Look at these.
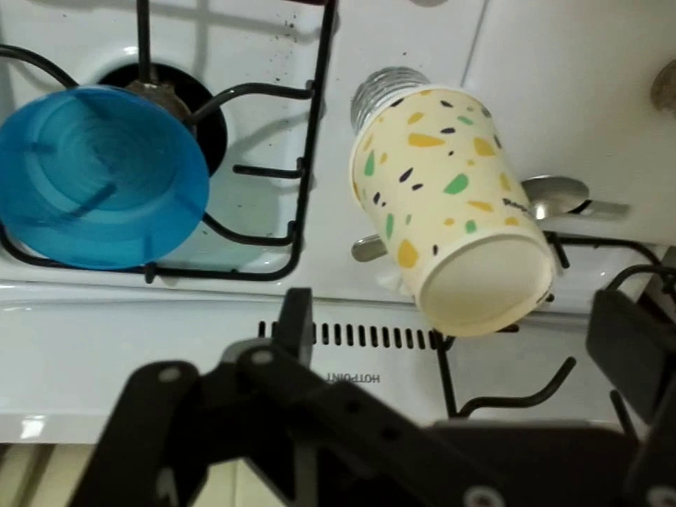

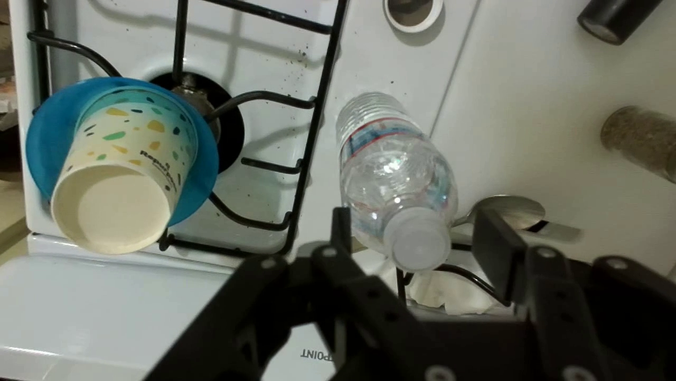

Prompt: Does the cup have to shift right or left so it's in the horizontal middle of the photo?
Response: Right

